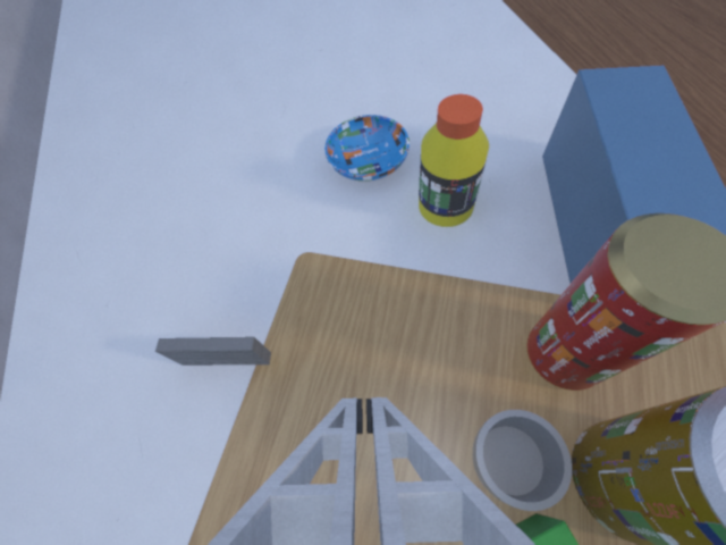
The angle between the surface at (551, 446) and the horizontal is 87°.
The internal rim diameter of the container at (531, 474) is 0.044 m.
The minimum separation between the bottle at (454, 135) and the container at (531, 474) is 0.158 m.
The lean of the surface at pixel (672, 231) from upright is 90°.
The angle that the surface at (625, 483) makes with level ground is 90°.
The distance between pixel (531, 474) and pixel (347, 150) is 0.314 m.
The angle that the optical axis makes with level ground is 61°.
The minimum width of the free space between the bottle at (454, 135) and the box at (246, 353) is 0.173 m.
